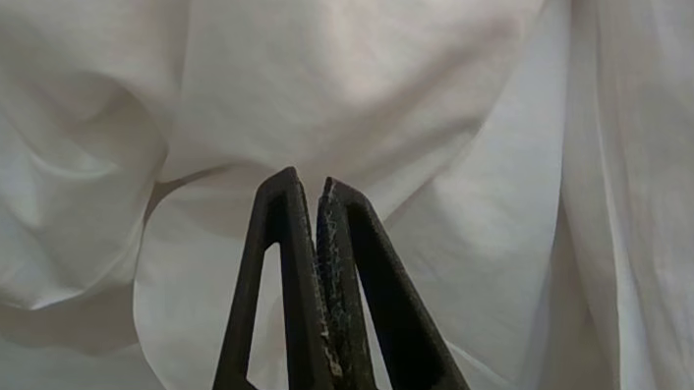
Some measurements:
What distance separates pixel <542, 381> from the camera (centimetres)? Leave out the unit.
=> 19.9
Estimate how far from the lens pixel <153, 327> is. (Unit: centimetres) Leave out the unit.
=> 18.3
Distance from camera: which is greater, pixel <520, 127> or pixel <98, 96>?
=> pixel <520, 127>
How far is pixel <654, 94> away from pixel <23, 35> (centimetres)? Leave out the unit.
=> 14.9
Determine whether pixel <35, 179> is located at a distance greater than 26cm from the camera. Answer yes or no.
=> No.
